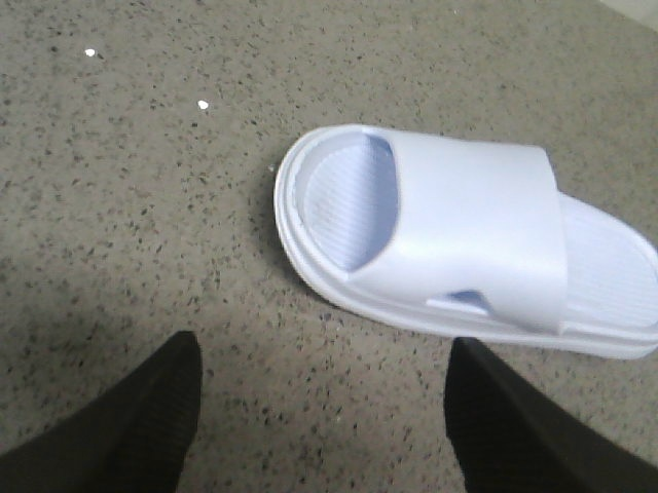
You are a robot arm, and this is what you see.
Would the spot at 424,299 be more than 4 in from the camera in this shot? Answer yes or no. yes
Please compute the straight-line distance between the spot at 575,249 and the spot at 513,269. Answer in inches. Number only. 3.5
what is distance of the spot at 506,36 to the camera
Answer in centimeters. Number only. 38.2
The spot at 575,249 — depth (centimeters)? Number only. 27.9
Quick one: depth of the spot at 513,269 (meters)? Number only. 0.212
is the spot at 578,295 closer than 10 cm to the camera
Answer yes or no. no
